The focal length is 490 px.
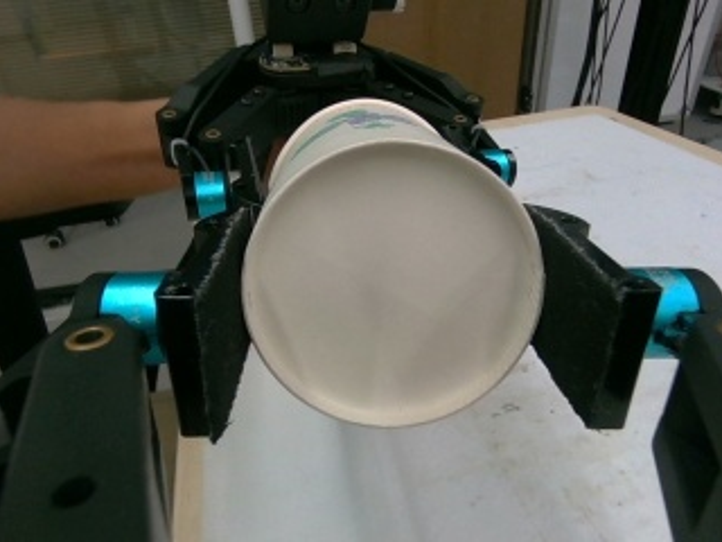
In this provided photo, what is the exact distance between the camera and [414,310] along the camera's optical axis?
8.7 cm

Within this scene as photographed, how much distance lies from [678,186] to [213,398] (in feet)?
1.68

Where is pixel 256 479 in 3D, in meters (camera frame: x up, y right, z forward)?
(-0.102, -0.051, 0.237)

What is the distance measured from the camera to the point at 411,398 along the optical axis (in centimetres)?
9.2

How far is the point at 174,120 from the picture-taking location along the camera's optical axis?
176mm

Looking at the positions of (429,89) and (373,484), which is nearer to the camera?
(429,89)

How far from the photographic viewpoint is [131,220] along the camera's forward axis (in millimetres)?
1908

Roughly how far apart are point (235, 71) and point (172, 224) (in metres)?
1.76

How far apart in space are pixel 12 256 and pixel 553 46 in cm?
196.6

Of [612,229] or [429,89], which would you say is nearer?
[429,89]

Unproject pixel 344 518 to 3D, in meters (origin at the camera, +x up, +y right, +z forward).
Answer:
(-0.111, -0.008, 0.219)

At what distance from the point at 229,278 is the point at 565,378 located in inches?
2.44

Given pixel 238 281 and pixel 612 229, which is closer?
pixel 238 281

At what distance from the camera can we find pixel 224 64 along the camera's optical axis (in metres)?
0.21

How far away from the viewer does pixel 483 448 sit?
0.24 metres

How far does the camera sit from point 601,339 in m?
0.08

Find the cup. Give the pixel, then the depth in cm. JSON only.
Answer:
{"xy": [389, 281], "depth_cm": 8.5}

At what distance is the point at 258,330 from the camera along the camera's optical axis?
89 millimetres
